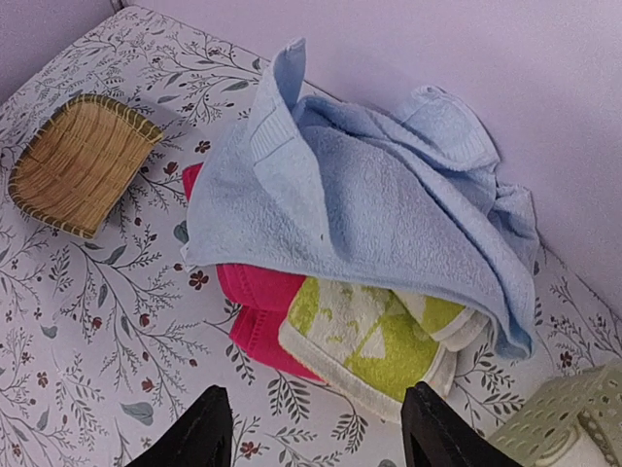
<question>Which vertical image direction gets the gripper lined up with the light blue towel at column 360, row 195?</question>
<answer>Up</answer>
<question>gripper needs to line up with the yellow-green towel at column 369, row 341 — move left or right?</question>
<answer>Right</answer>
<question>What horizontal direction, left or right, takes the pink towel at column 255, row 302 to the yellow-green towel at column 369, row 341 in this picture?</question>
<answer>Right</answer>
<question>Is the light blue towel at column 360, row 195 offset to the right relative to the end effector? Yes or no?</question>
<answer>Yes</answer>
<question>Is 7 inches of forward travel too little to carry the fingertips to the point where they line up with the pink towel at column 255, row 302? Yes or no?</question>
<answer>No</answer>
